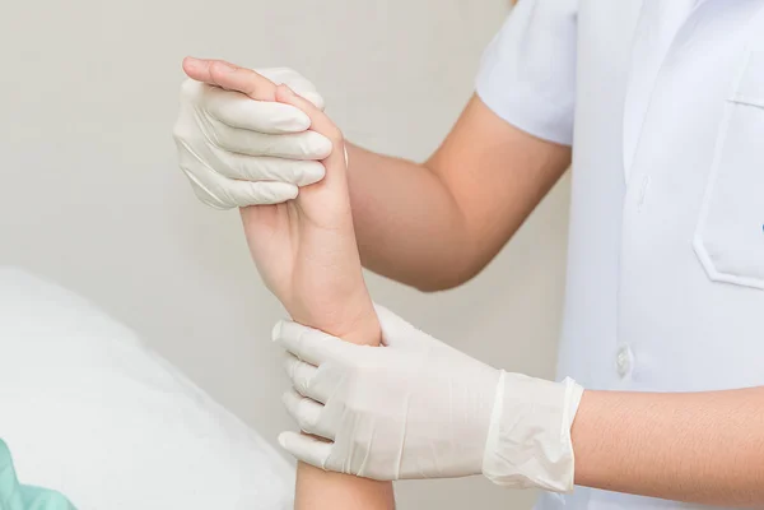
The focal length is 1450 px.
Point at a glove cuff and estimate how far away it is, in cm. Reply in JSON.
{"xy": [532, 434], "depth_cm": 100.1}
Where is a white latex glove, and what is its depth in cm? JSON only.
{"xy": [424, 411], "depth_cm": 101.6}
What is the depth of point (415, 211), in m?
1.263
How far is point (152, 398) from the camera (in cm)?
113.0
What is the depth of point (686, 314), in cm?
105.6
